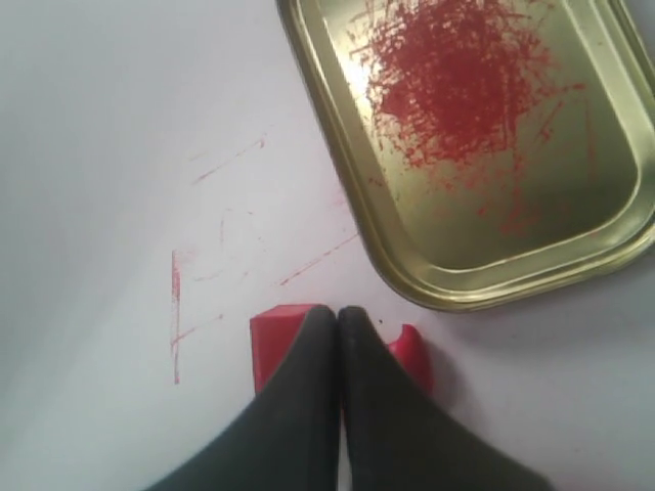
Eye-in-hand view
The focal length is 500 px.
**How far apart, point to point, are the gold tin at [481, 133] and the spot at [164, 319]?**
13.9 cm.

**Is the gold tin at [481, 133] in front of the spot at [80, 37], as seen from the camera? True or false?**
True.

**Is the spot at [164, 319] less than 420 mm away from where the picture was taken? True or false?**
True.

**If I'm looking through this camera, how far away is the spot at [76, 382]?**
22.5 cm.

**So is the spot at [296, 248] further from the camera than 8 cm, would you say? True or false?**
True.

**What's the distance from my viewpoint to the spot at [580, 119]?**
13.5 cm.

